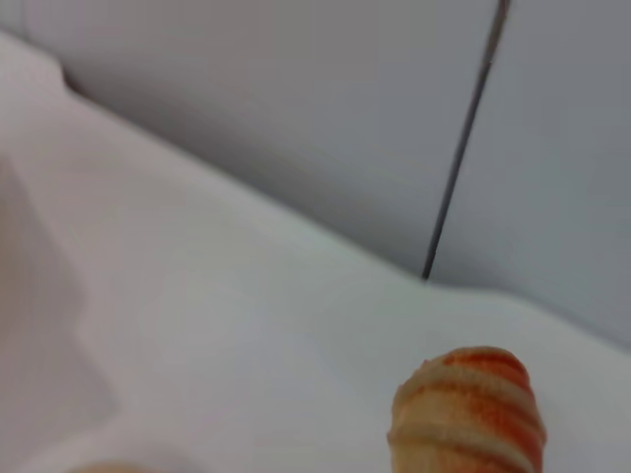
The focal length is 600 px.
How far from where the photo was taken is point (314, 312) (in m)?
0.401

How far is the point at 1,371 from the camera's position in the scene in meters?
0.355

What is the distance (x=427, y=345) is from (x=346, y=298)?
6.3 cm

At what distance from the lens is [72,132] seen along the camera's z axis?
0.516 m

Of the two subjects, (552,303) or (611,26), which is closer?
(611,26)

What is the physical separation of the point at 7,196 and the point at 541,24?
391 millimetres

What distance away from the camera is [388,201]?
1.518 ft

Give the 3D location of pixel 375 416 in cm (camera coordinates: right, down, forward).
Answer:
(3.1, 10.6, 35.5)

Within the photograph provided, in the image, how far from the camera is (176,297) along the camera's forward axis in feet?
1.312

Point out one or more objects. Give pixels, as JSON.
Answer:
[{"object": "bread", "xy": [468, 412]}]

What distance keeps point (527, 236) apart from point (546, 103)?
0.098 metres

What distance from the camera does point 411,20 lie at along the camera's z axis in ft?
1.209

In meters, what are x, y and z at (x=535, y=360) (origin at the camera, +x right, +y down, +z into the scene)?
(0.141, 0.081, 0.399)

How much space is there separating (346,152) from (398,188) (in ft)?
0.161

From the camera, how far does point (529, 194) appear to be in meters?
0.394

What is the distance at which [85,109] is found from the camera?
1.769ft
